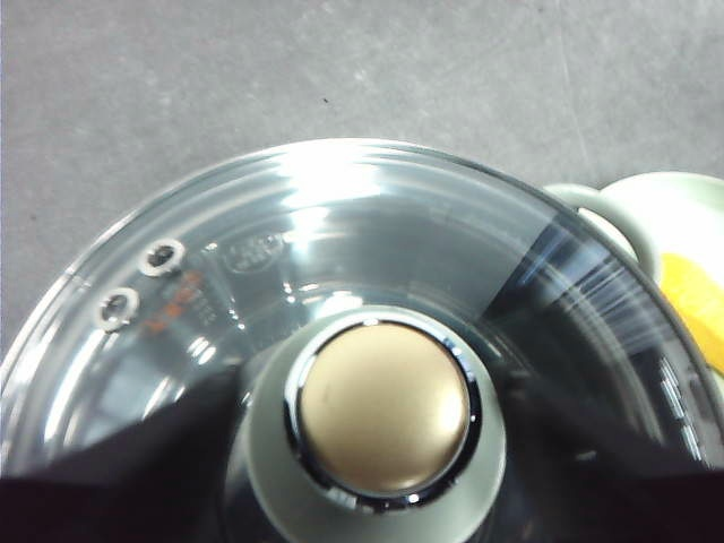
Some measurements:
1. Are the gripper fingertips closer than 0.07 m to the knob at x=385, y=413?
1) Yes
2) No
1
